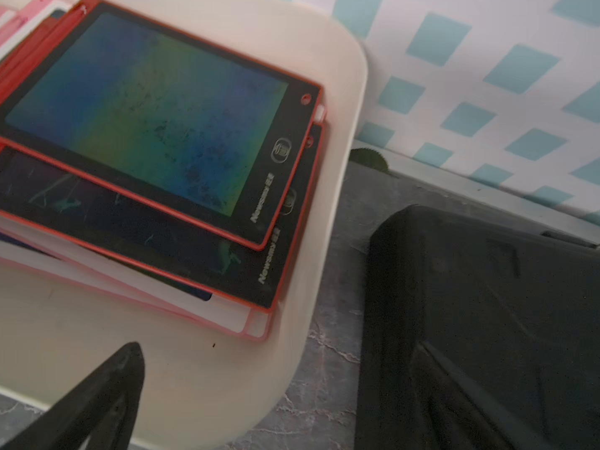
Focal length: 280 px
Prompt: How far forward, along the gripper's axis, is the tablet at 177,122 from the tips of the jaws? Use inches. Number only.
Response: 5.9

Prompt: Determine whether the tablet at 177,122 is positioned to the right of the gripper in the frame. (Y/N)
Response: N

